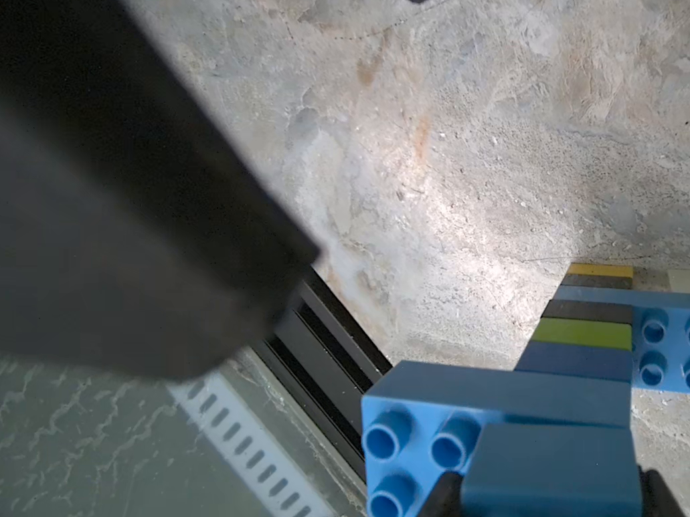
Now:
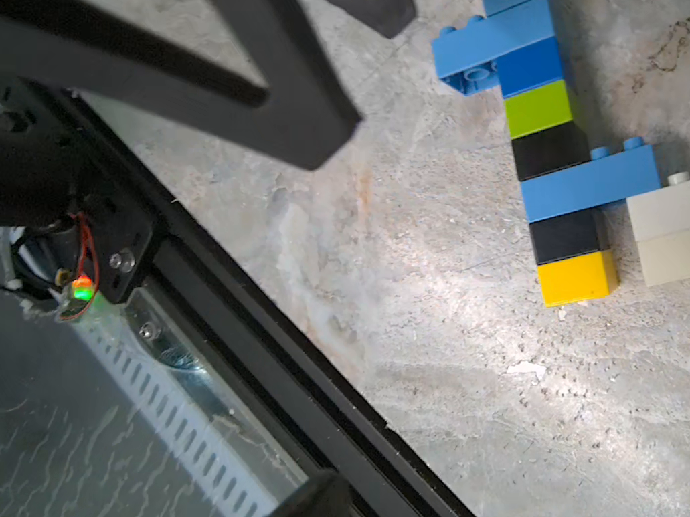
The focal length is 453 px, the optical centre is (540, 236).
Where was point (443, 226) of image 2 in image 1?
[511, 209]
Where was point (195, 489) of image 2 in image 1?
[176, 410]
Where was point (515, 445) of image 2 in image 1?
hidden
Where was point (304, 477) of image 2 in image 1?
[313, 427]
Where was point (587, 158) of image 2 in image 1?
moved
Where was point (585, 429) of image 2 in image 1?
hidden
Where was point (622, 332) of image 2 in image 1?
hidden
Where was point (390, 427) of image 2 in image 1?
hidden
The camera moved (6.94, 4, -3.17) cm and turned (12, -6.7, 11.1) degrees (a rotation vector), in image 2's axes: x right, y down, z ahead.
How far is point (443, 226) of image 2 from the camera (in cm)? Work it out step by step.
Match in image 1: (511, 209)
Lens distortion: small
Corrected for the turn = (511, 209) rotated by (-12, 6.7, -11.1) degrees = (568, 305)
Shift in x = 568 − 443 = 125 px
Pixels from centre = 568 − 540 = 28 px
Depth = (focal length × move right − pixels from centre × move ahead) ÷ shift = (453 × 6.94 − 28 × (-3.17)) ÷ 125 = (3143.82 − (-88.76)) ÷ 125 = 3232.58 ÷ 125 = 25.9 cm
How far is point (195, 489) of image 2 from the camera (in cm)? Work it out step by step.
Match in image 1: (176, 410)
Lens distortion: small, but non-square pixels can throw off triangulation
Depth by eye ≈ 31.2 cm
